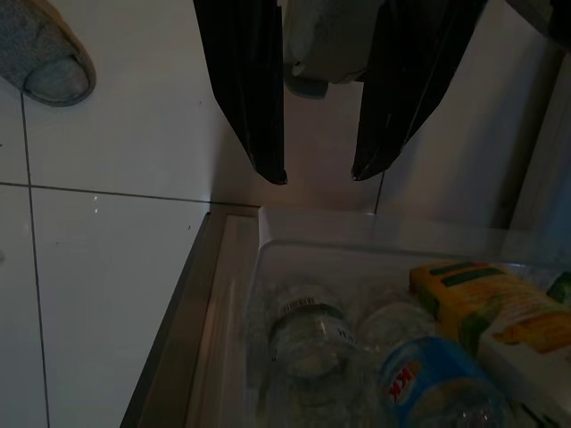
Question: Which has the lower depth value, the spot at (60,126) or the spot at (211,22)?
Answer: The closer one is the spot at (211,22).

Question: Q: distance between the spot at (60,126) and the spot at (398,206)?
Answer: 22.4 inches

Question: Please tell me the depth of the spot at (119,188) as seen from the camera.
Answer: The spot at (119,188) sits about 22.0 inches away.

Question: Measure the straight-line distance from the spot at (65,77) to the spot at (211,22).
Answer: ~21.5 inches

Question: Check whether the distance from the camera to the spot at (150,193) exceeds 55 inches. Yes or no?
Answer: no

